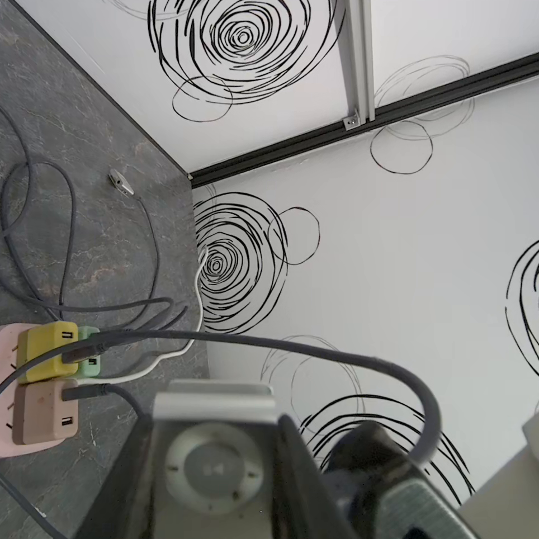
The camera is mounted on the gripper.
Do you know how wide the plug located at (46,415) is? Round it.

The plug located at (46,415) is roughly 2 in across.

